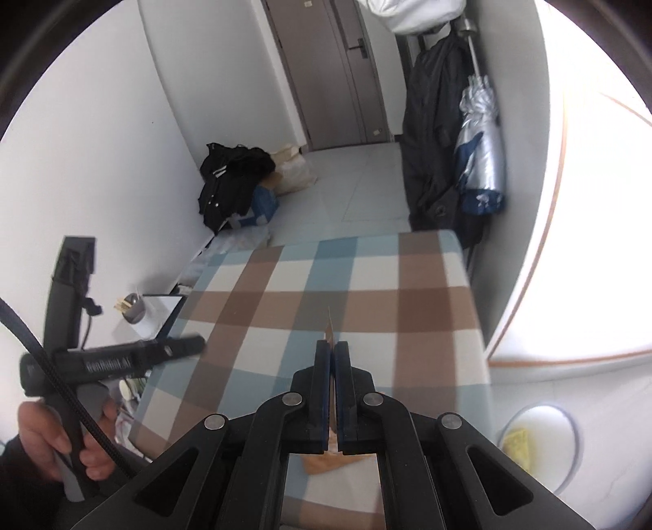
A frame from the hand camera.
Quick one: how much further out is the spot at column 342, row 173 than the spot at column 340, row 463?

Approximately 1525 millimetres.

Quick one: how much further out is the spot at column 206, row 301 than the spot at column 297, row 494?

Approximately 212 millimetres.

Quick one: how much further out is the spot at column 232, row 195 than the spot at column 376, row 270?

Approximately 749 millimetres.

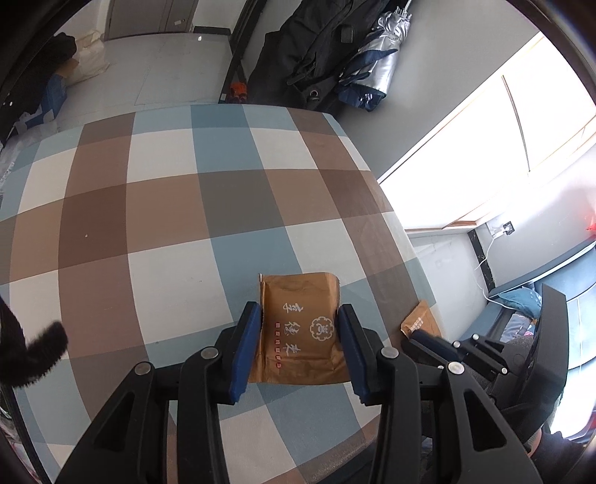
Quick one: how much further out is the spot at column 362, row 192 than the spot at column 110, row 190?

Approximately 121 millimetres.

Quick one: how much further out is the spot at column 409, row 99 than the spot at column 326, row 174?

Approximately 37 millimetres.

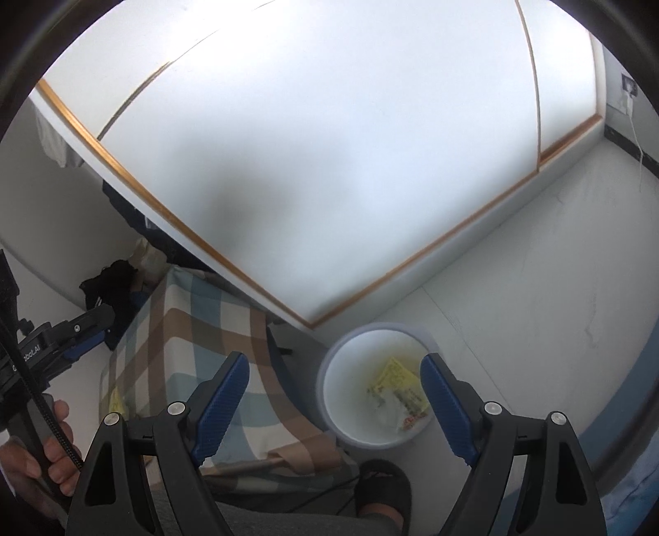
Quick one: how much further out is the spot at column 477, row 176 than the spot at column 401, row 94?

Approximately 162 millimetres.

